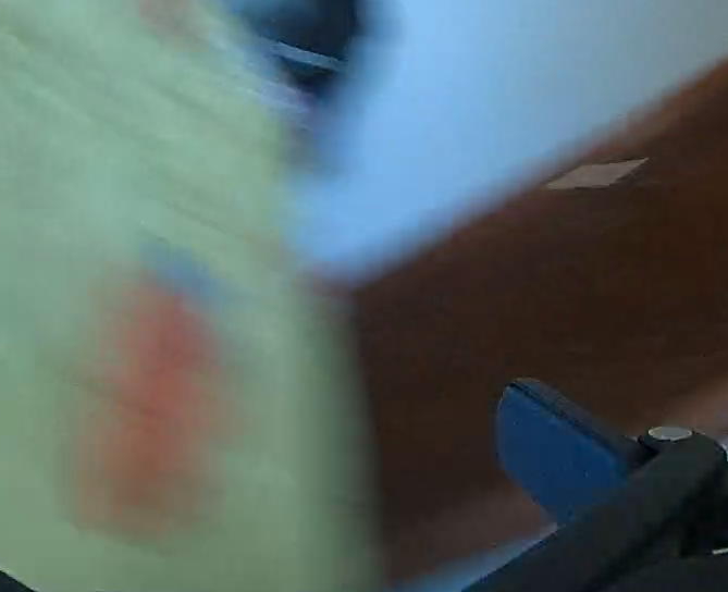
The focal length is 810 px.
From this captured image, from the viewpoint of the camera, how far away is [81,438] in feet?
1.14

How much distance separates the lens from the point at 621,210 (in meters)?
2.16

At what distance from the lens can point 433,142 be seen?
2178mm

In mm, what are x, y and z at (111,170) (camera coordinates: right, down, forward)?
(-160, -79, 493)

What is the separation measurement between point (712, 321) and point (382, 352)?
3.178 feet

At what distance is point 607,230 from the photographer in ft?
7.16

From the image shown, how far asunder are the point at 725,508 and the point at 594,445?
2.0 centimetres

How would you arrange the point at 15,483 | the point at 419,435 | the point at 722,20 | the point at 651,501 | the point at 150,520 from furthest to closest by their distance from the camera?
the point at 419,435 → the point at 722,20 → the point at 150,520 → the point at 15,483 → the point at 651,501

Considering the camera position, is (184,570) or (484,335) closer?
(184,570)

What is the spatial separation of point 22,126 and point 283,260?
1.020 feet

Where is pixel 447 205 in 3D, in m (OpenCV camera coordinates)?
(0.232, -0.246, 2.217)

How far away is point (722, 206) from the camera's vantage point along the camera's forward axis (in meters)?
2.13

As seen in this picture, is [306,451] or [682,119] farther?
[682,119]

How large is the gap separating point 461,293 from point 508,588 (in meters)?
2.22

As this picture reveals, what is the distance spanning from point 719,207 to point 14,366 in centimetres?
215.6

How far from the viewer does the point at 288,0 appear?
1.75 metres

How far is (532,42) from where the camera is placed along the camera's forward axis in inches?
81.77

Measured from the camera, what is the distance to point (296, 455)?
53.7 centimetres

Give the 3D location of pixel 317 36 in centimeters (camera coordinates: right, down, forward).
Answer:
(-10.9, -64.1, 193.9)

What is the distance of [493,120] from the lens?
7.027 feet

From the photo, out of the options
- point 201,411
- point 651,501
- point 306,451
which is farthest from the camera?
point 306,451

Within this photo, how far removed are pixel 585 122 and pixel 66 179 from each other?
188.7 centimetres

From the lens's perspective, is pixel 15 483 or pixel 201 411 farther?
pixel 201 411
